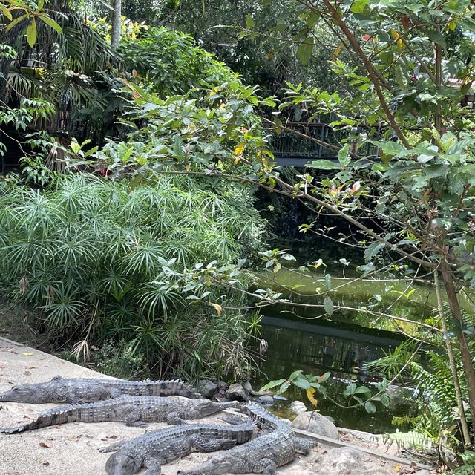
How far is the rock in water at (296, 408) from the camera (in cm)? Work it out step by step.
Endpoints: (289, 407), (306, 407)
Actual size ≈ 16.8 cm
Size in pixels = 306 - 289 = 17 px
Focal length ≈ 580 px
Distance from the camera = focal length * actual size / size in pixels = 580 * 16.8 / 17 = 573.2 cm
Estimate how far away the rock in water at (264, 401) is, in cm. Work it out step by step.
Endpoints: (256, 400), (274, 400)
Actual size ≈ 18.3 cm
Size in pixels = 274 - 256 = 18 px
Distance from the camera = focal length * actual size / size in pixels = 580 * 18.3 / 18 = 589.7 cm
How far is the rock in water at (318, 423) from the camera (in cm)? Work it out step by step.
Endpoints: (292, 421), (338, 434)
Actual size ≈ 39.1 cm
Size in pixels = sqrt((338 - 292)^2 + (434 - 421)^2) = 48 px
Distance from the camera = focal length * actual size / size in pixels = 580 * 39.1 / 48 = 472.5 cm
